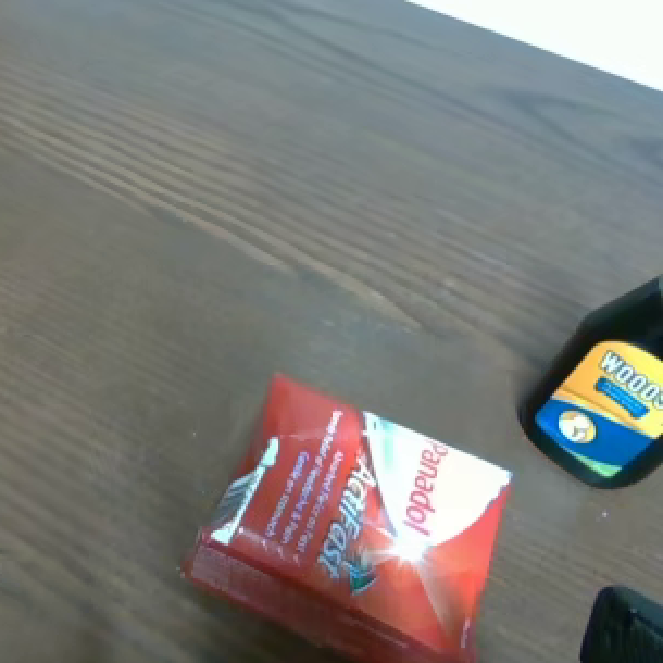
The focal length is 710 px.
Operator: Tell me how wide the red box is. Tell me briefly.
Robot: I'd estimate 7.8 centimeters.
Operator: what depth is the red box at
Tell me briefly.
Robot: Looks like 20.3 centimeters.
